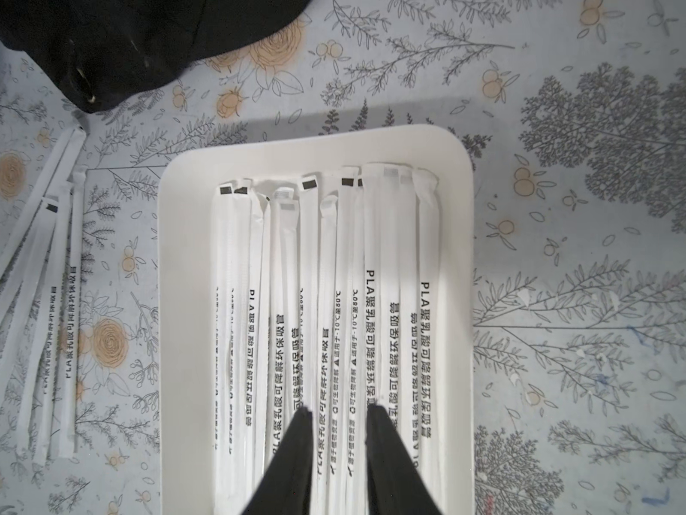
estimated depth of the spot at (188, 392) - 0.200 m
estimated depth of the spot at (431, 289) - 0.181 m
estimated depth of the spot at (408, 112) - 0.188 m
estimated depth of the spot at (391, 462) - 0.069 m
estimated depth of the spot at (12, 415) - 0.264 m
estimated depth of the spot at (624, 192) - 0.164 m
